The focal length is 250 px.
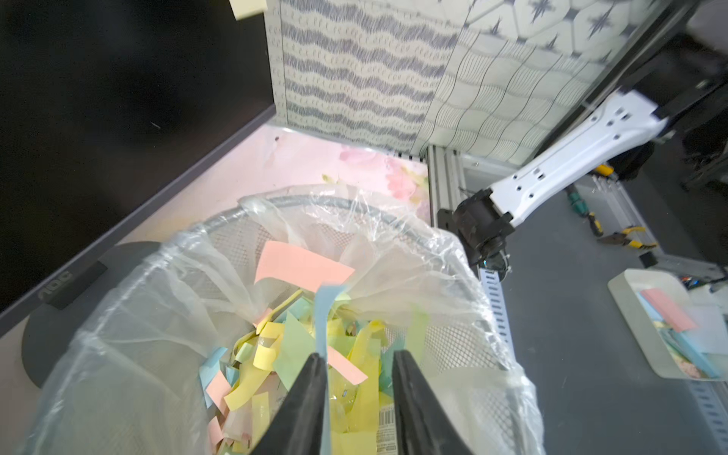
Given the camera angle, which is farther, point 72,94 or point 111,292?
point 72,94

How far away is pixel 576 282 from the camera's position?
0.54 metres

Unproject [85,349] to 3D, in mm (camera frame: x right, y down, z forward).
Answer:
(-128, 56, 119)

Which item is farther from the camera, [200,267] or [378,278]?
[378,278]

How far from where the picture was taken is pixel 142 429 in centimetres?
14.9

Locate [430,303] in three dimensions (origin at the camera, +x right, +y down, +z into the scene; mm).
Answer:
(53, 58, 193)

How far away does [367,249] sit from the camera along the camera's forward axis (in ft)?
0.67

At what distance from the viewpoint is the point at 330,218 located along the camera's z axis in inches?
7.51

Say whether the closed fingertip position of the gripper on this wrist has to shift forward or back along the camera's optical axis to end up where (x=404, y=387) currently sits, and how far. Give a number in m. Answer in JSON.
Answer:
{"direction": "back", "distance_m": 0.019}

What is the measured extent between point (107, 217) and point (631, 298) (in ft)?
2.70

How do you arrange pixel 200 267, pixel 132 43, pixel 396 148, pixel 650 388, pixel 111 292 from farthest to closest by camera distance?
pixel 396 148, pixel 650 388, pixel 132 43, pixel 200 267, pixel 111 292

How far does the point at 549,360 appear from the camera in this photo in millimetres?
443

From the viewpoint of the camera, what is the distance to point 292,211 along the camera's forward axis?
0.600ft

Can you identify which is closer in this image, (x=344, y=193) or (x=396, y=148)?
(x=344, y=193)

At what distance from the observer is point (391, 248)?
0.20m

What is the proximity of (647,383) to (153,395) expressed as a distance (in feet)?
2.38

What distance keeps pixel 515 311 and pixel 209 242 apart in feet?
1.72

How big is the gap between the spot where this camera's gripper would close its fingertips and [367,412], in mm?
160

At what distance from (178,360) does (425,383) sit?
0.19 meters

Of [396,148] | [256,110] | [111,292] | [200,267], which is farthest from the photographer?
[396,148]

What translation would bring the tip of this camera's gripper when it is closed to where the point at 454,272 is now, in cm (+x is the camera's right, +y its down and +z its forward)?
(6.5, -1.7, 8.2)

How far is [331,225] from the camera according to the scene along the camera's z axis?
0.634ft

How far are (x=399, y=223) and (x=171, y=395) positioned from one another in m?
0.20

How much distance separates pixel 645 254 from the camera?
0.61m

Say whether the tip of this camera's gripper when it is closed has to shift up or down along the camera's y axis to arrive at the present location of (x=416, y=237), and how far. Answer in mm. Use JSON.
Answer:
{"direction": "up", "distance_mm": 40}

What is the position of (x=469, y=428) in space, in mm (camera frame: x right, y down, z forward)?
(66, 116, 153)

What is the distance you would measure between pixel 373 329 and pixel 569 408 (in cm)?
39.9
